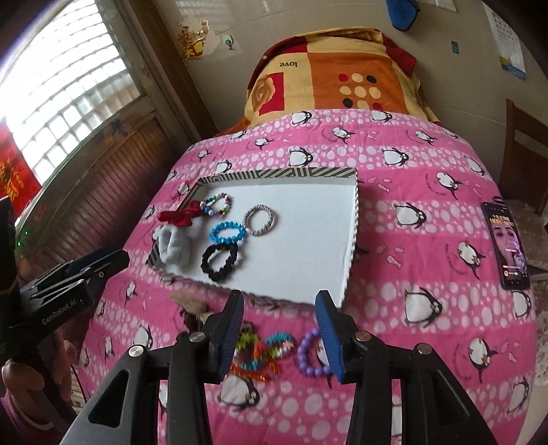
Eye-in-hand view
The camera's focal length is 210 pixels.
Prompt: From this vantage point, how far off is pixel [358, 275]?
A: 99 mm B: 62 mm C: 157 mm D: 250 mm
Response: D

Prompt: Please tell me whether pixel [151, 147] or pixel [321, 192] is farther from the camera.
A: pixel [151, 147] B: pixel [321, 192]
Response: A

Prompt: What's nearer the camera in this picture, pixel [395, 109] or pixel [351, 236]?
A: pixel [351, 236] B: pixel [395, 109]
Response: A

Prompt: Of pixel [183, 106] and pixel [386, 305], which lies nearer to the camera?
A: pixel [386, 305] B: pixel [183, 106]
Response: A

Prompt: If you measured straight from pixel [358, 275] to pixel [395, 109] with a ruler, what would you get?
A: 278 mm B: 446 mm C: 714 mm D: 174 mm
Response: B

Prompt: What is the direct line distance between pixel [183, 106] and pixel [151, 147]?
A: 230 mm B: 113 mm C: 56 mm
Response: A

